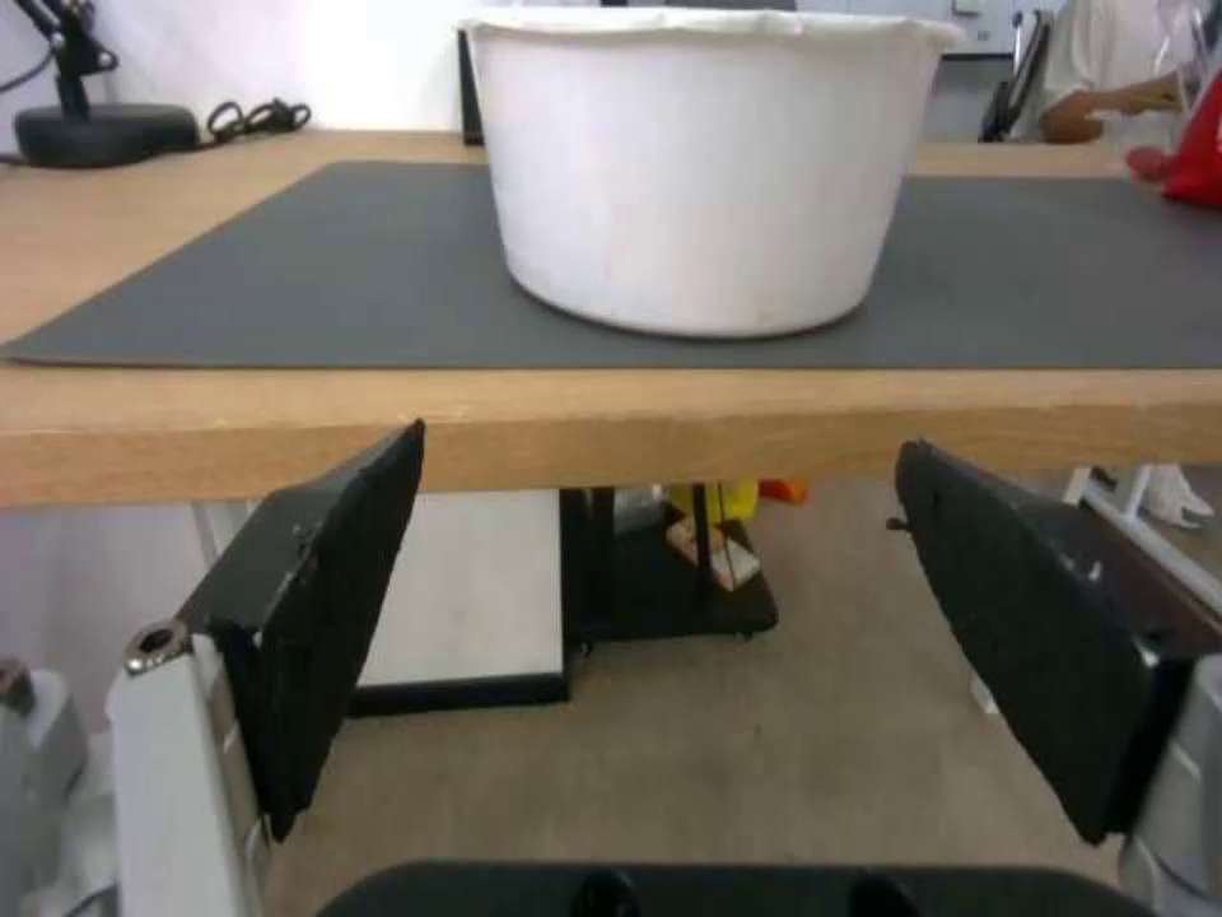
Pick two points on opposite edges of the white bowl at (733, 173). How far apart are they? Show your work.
True size ≈ 18.0 cm
Endpoints: (490, 166), (901, 178)
Apparent size = √((901 - 490)² + (178 - 166)²) = 411 px
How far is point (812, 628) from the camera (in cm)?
134.4
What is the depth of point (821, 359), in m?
0.271
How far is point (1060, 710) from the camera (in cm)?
8.8
